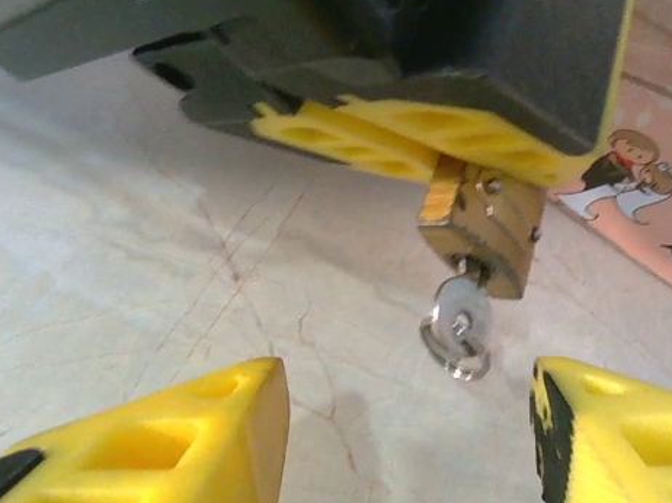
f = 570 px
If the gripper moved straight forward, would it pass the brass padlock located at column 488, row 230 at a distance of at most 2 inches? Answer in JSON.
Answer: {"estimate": true}
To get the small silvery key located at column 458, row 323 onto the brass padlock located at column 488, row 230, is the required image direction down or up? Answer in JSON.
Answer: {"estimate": "up"}
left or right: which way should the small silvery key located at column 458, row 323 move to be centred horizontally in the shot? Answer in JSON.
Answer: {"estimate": "left"}
